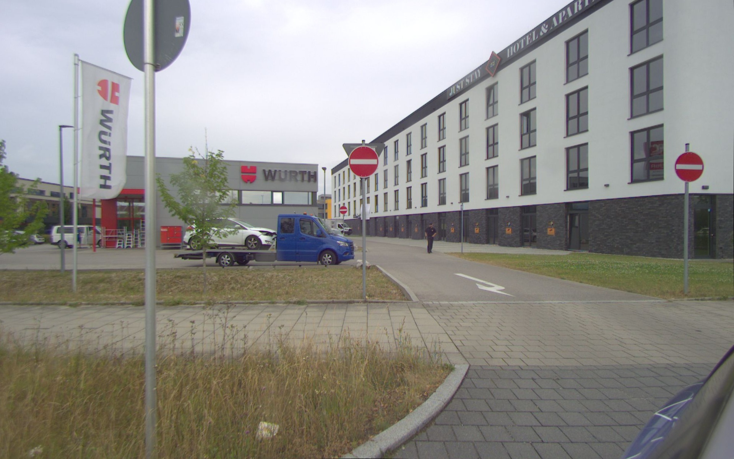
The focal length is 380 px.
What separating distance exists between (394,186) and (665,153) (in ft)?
112

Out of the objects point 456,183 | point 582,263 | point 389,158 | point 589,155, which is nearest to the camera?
point 582,263

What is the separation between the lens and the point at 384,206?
5469 centimetres

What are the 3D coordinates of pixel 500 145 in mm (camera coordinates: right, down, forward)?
(10734, -5917, 29389)

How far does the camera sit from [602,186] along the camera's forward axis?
2095 centimetres

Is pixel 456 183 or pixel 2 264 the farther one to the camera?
pixel 456 183

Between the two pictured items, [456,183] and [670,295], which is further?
[456,183]

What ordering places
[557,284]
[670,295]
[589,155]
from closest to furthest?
[670,295], [557,284], [589,155]

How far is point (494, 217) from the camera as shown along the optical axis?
93.9 feet

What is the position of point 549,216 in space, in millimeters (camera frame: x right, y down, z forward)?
(12173, -517, 24615)

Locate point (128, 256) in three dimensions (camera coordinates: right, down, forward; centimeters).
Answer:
(-1387, 178, 2250)

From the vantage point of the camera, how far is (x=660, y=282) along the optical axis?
8765mm

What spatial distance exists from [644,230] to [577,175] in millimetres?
5505

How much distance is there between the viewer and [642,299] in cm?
677

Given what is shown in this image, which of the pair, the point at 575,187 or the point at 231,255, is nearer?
the point at 231,255

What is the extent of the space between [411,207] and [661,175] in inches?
1126

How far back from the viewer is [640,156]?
19.1m

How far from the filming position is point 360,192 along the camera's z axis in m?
66.4

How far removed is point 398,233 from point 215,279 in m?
37.0

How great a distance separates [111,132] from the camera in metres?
12.1

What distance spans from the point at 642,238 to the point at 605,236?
1.96 m

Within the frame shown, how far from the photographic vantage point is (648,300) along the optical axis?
6.74 meters

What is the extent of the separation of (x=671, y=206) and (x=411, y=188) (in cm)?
2977
